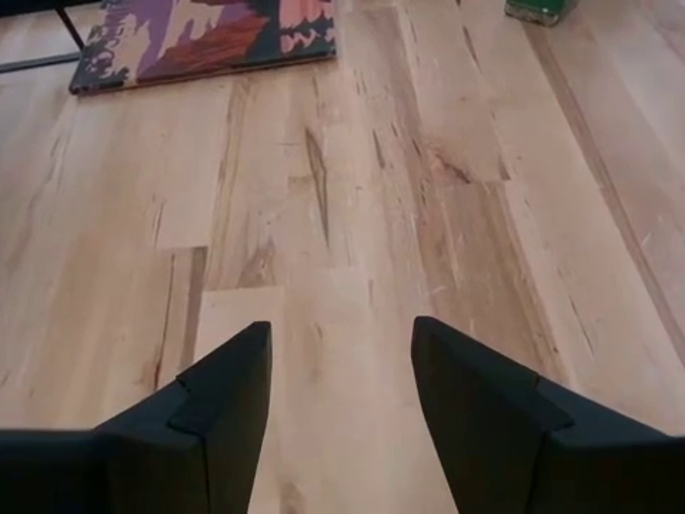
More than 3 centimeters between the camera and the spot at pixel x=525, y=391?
yes
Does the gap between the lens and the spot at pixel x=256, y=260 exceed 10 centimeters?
yes
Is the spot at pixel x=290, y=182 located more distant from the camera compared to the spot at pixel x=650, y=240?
yes
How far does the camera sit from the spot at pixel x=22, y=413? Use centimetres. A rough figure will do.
21 centimeters
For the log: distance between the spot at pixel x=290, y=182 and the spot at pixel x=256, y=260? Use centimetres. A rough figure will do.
6 centimeters
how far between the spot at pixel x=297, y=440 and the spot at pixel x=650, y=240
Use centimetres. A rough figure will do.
20 centimeters
